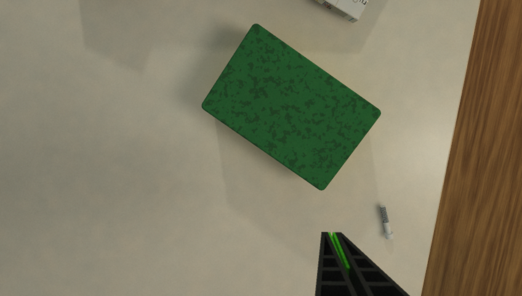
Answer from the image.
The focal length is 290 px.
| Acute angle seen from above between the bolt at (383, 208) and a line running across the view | 75 degrees |
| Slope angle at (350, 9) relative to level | 11 degrees |
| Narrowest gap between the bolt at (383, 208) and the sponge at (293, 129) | 0.048 meters |
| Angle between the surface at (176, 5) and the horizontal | 0 degrees |
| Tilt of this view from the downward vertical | 8 degrees |
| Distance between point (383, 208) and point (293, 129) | 0.094 meters |
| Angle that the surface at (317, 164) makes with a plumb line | 90 degrees |
